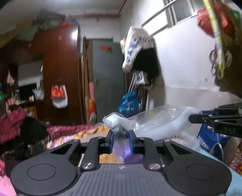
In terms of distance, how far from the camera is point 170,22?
2.979ft

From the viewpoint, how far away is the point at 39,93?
1985 millimetres

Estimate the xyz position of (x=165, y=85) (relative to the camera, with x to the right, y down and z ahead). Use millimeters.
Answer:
(512, -256, 1220)

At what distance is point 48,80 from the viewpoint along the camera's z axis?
1.92 metres

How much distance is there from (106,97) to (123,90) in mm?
446

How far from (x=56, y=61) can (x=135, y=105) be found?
177.1 centimetres

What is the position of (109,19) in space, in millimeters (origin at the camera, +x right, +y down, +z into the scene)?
(-325, -2433, 2376)

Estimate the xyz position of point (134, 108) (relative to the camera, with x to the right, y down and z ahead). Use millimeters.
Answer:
(183, 18, 1571)

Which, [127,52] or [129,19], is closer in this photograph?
[127,52]

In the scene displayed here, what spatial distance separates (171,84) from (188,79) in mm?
243

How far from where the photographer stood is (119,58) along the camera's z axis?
99.48 inches

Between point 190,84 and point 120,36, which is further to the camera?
point 120,36

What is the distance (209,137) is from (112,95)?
2322 millimetres

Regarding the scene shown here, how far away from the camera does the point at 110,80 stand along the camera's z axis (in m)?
2.58

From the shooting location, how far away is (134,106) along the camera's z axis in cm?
158.9

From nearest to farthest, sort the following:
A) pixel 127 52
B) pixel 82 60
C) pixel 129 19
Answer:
pixel 127 52 → pixel 129 19 → pixel 82 60

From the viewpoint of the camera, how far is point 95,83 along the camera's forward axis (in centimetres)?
248.5

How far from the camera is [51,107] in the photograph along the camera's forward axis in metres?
2.03

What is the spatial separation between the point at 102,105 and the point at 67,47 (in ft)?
5.12

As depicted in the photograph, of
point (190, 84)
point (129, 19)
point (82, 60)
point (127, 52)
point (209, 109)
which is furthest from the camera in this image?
point (82, 60)

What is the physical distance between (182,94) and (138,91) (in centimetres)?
90.5

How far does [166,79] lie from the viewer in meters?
1.18

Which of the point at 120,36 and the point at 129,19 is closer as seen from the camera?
the point at 129,19
